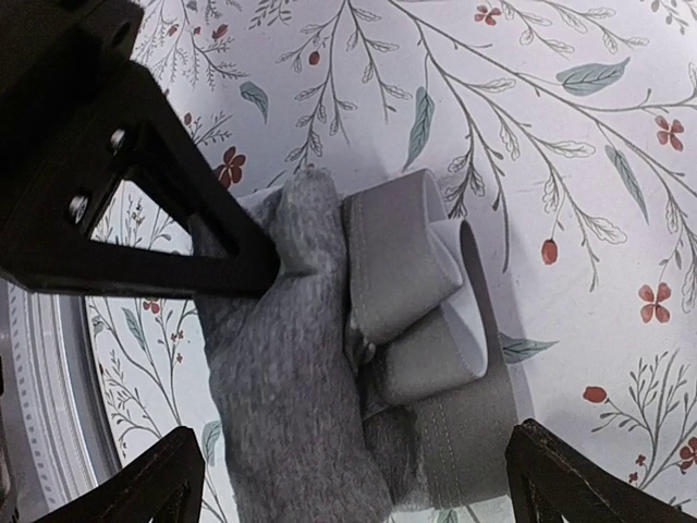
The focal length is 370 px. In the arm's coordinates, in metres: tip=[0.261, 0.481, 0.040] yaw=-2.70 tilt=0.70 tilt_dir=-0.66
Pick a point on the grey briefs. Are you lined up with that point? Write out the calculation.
Grey briefs: pixel (289, 372)
Going straight down, the gripper lands at: (357, 446)
Offset right in the image ≈ -0.012 m
Offset up in the image ≈ 0.023 m
Image right, in the arm's axes = (cos(yaw), sin(yaw)) = (cos(-2.70), sin(-2.70)) = (-0.904, -0.427)
Image up, in the arm's axes = (-sin(yaw), cos(yaw)) = (0.427, -0.904)
Move = offset right × image right + offset up × image up = -0.012 × (-0.904, -0.427) + 0.023 × (0.427, -0.904) = (0.021, -0.016) m
Target = tip + move = (0.261, 0.481) + (0.021, -0.016) = (0.282, 0.465) m
Distance to move = √(0.021² + (-0.016)²) = 0.026 m
Lined up (within 0.02 m)? 0.026 ≥ 0.02, so no
